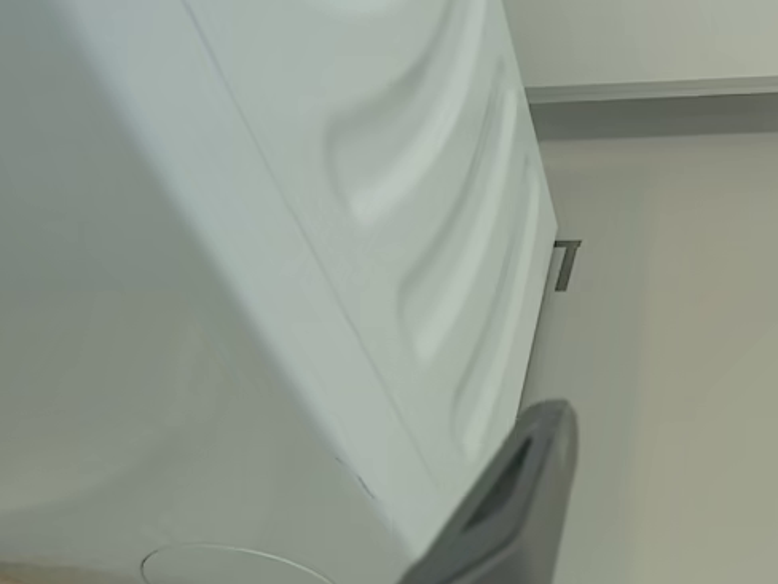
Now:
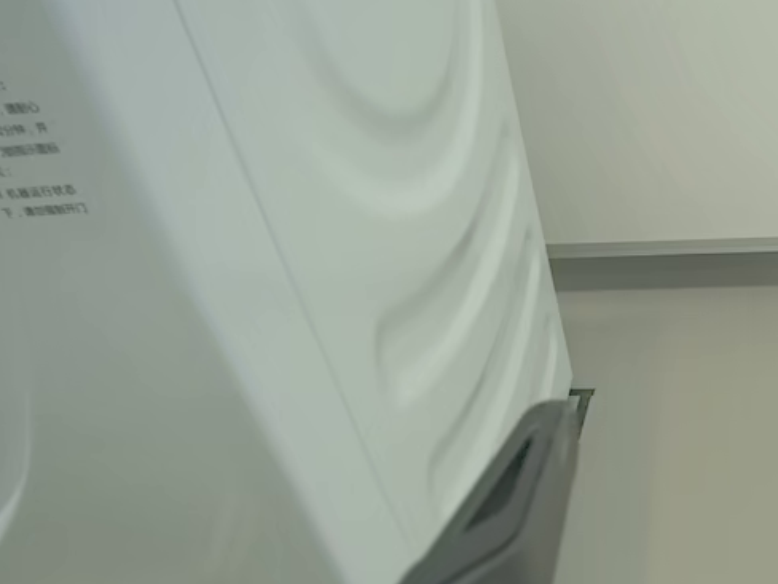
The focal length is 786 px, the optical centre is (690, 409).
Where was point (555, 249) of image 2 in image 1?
[534, 92]
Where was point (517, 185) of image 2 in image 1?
[485, 5]
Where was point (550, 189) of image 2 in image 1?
[525, 21]
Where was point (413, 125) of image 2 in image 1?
out of view
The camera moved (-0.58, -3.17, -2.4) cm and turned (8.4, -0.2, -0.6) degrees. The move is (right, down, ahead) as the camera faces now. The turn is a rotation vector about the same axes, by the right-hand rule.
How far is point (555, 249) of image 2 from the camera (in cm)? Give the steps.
Same point in image 1: (534, 92)
Lens distortion: small
Without the rotation = (534, 92) rotated by (-8.4, 0.2, 0.6) degrees = (547, 218)
Parallax in y = 218 - 249 = -31 px
Pixels from centre = 218 - 409 = -191 px
Depth = (focal length × move down - pixels from centre × move ahead) / parallax = (786 × (-3.17) - (-191) × (-2.4)) / (-31) = (-2491.62 - 458.4) / (-31) = -2950.02 / (-31) = 95.2 cm
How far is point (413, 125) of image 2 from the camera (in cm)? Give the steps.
Same point in image 1: out of view, so can't triangulate
Estimated depth ≈ 45.6 cm
